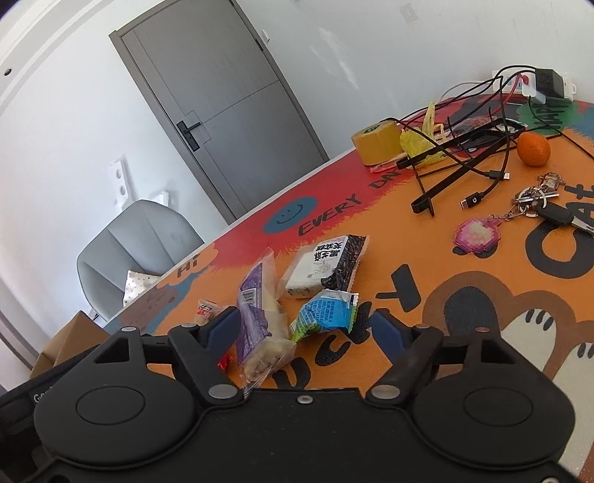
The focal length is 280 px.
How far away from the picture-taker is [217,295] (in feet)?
1.106

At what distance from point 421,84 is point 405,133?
0.527m

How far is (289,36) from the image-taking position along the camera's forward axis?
3.805ft

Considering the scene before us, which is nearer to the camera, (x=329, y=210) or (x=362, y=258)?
(x=362, y=258)

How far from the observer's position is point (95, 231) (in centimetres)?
159.9

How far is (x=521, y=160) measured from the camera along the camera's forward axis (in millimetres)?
236

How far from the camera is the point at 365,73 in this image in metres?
0.889

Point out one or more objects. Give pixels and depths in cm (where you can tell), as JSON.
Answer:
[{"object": "pink charm", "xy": [478, 235], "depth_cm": 19.6}, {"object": "blue-green packet", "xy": [325, 314], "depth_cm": 18.6}, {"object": "purple pack", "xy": [258, 308], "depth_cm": 21.9}, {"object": "yellow tape roll", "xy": [377, 143], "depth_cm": 38.9}, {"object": "power strip", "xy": [568, 90]}, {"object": "tangerine", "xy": [534, 149], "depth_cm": 20.3}]

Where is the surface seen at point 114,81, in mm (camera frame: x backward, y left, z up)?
(-1278, 1270, 1087)

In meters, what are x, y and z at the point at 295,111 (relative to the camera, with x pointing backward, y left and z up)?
(-1.756, 0.064, 0.914)

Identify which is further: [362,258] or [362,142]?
[362,142]

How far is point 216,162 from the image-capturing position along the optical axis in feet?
5.660

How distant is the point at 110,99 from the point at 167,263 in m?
1.372

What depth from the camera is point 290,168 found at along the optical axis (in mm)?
1900

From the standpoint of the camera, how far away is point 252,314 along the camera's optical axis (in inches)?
8.27

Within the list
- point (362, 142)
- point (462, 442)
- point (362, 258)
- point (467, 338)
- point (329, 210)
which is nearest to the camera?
point (462, 442)

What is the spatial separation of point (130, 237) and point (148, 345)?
96.0 cm

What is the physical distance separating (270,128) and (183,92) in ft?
2.133
